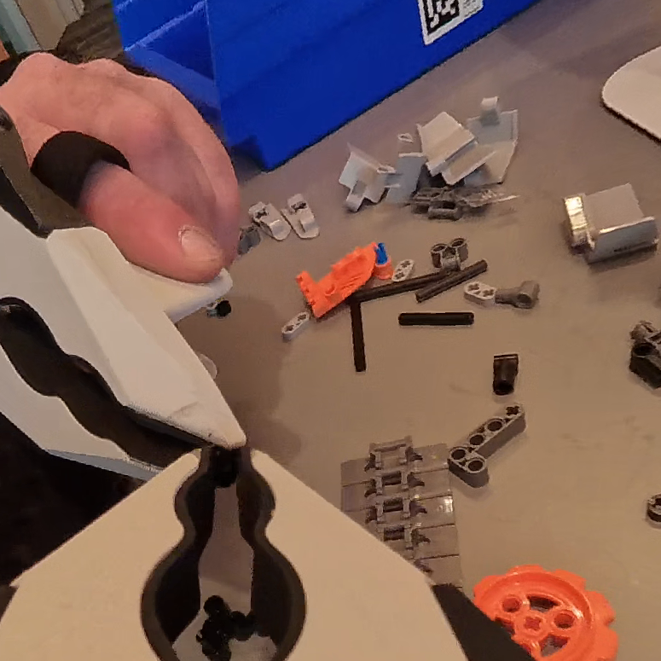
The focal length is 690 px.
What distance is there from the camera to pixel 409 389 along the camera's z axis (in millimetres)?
285

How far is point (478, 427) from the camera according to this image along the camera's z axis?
24.8cm

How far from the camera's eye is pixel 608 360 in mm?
266

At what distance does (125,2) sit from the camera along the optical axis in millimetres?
577

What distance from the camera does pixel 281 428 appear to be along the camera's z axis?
288mm

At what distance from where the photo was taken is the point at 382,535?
0.731ft
